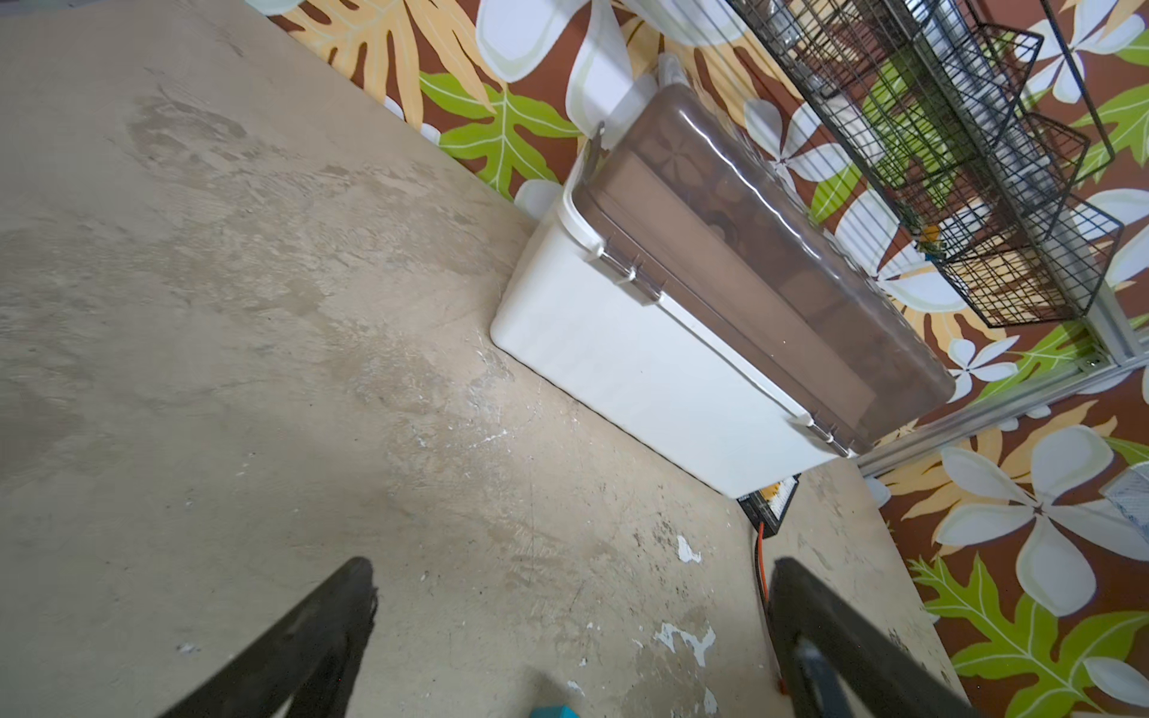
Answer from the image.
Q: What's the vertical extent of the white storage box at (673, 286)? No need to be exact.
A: about 0.22 metres
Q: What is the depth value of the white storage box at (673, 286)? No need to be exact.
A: about 0.27 metres
